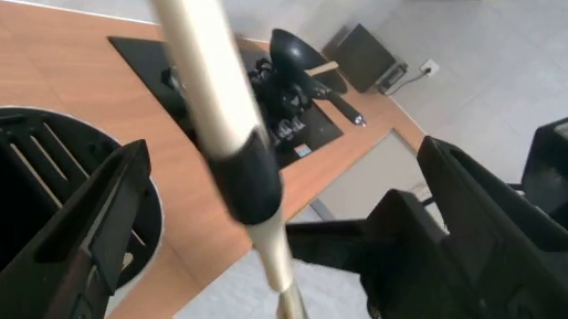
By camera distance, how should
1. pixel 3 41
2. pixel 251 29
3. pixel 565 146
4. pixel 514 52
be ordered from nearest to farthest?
pixel 565 146
pixel 3 41
pixel 251 29
pixel 514 52

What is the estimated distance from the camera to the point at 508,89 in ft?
5.661

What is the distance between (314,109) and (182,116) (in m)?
0.542

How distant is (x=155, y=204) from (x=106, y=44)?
59.0 centimetres

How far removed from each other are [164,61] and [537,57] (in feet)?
5.455

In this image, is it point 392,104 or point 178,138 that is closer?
point 178,138

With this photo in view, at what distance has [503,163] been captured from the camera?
1721 mm

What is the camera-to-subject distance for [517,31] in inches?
66.62

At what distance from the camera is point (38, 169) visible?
8.10 inches

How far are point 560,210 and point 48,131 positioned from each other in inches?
11.23

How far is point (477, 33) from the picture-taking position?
176.1 cm

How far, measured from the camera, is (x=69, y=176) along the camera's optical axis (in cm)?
21.3

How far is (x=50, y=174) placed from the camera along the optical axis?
20.7cm

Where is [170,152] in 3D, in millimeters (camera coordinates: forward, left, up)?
(622, 201, 12)

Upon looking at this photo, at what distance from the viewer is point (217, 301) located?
140.3 centimetres

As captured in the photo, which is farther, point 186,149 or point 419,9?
point 419,9

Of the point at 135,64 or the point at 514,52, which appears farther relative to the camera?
the point at 514,52

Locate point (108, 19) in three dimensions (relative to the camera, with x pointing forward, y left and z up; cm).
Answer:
(76.6, 38.7, 31.0)

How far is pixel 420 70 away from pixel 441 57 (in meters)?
0.109

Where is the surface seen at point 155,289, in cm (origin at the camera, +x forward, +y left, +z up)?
(42.9, 16.0, -16.2)

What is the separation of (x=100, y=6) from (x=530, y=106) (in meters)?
1.791

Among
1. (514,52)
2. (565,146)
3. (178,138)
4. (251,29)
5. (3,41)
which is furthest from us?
(514,52)

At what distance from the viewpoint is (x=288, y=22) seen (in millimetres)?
1317
